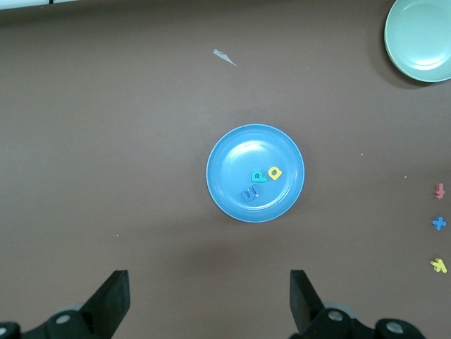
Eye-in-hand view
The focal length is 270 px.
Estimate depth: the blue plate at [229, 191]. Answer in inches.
22.1 inches

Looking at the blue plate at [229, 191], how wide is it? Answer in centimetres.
19.6 centimetres

